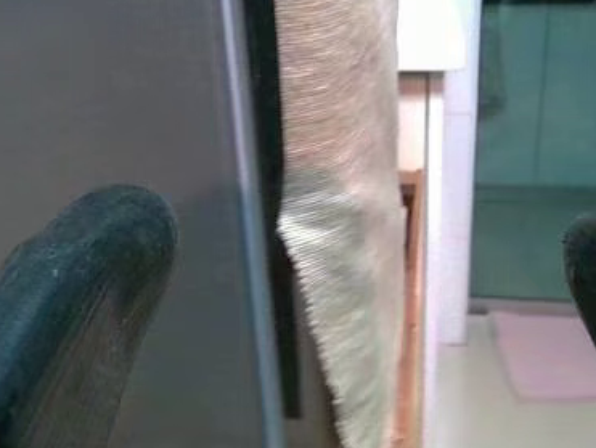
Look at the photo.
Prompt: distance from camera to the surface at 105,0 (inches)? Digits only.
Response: 9.7

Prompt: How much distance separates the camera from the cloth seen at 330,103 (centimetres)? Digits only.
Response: 25.6

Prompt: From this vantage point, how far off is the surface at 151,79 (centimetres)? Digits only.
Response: 25.8

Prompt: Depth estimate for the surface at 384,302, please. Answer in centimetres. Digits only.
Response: 31.4

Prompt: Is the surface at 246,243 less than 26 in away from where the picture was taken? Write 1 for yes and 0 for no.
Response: 1

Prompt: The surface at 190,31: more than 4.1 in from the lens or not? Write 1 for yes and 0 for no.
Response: 1

